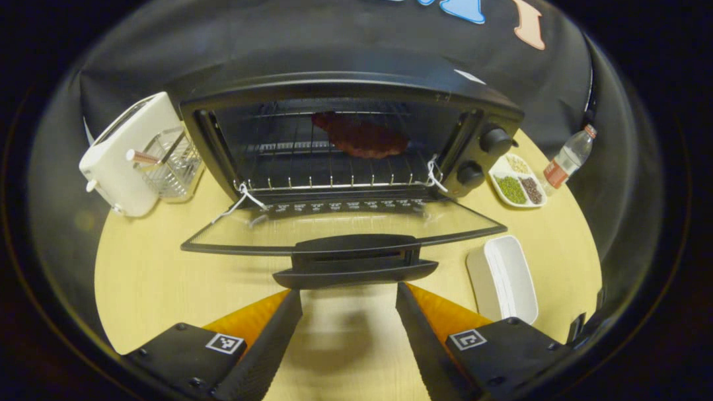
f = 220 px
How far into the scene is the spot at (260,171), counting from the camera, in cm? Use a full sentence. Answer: The range from the camera to the spot at (260,171) is 24.0 cm.
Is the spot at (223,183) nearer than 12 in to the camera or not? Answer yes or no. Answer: Yes
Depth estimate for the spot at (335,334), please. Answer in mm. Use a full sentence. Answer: From where the picture was taken, the spot at (335,334) is about 173 mm away.
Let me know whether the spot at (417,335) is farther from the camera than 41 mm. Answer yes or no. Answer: Yes
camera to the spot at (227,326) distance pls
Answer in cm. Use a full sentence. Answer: The spot at (227,326) appears at a camera distance of 7.5 cm.
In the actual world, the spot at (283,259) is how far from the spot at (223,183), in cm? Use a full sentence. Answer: The spot at (283,259) and the spot at (223,183) sit about 11.6 cm from each other.
